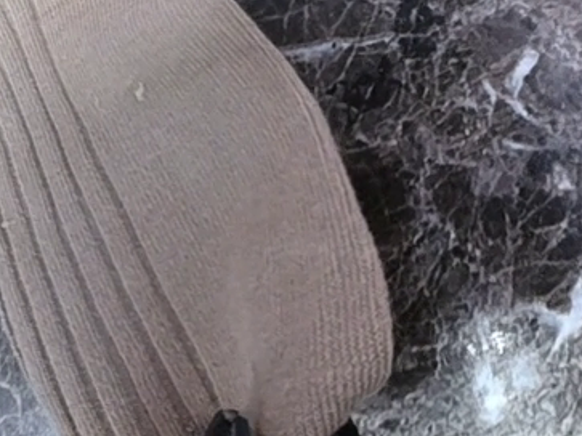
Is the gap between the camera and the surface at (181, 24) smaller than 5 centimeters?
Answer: No
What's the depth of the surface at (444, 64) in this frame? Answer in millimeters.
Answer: Around 112 millimeters.
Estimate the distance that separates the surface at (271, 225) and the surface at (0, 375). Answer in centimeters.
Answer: approx 8.9 centimeters
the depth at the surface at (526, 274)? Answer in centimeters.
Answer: Looks like 11.4 centimeters.
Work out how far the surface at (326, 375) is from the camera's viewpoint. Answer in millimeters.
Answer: It's roughly 105 millimeters from the lens.
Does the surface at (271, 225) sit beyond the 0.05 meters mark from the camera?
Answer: Yes
